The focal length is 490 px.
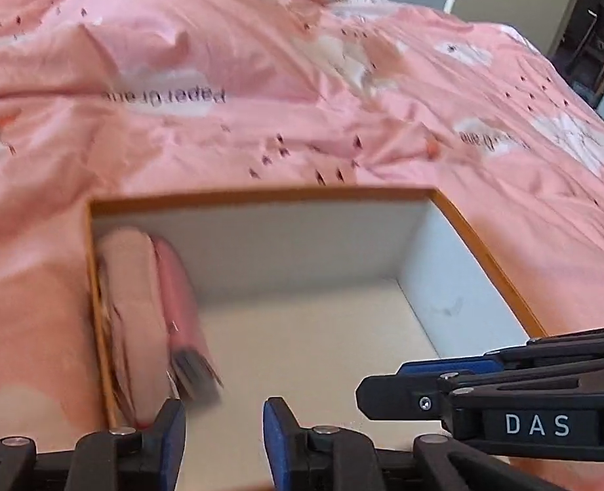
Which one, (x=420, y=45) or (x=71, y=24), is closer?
(x=71, y=24)

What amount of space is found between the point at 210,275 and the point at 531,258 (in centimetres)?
30.2

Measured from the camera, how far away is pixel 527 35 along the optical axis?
2205mm

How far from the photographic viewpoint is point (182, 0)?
2.087 ft

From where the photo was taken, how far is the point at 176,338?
290 mm

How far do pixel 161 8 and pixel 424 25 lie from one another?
2.693ft

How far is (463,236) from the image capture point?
40.4 cm

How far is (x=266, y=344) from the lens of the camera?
1.310 feet

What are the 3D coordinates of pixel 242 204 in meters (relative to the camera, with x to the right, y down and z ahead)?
(-0.044, -0.031, 0.362)

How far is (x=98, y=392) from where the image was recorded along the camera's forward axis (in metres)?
0.283

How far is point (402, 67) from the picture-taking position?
0.929m

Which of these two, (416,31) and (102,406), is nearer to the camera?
(102,406)

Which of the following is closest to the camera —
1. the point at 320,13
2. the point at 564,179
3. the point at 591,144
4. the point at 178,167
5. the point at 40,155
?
the point at 40,155

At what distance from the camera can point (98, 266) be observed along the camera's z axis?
0.301m

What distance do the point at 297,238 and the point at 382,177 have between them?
0.676ft

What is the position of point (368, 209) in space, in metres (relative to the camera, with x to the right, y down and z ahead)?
(0.057, -0.031, 0.417)

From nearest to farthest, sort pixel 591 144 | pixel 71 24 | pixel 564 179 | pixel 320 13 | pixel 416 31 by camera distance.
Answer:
pixel 71 24, pixel 564 179, pixel 591 144, pixel 320 13, pixel 416 31

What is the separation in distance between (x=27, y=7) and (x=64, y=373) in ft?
2.548

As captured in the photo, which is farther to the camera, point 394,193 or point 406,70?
point 406,70

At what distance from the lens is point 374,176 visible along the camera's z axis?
1.858 ft

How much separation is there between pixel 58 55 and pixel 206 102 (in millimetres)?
219

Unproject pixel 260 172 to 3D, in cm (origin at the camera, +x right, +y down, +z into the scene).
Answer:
(-4.2, -7.5, 50.4)

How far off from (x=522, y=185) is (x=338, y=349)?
404mm
